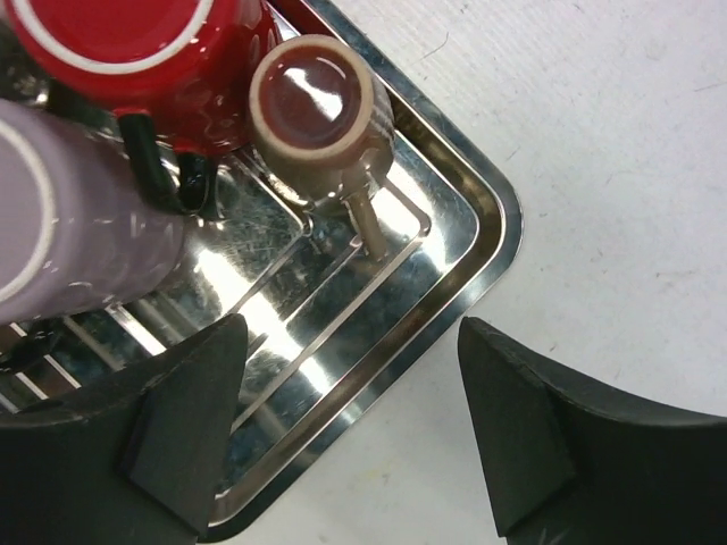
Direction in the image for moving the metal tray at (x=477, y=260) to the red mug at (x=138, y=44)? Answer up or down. Up
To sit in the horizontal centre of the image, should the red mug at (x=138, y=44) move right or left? Right
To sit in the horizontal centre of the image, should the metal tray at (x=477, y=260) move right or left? Left
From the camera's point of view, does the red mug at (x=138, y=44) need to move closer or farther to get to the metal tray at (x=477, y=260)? Farther
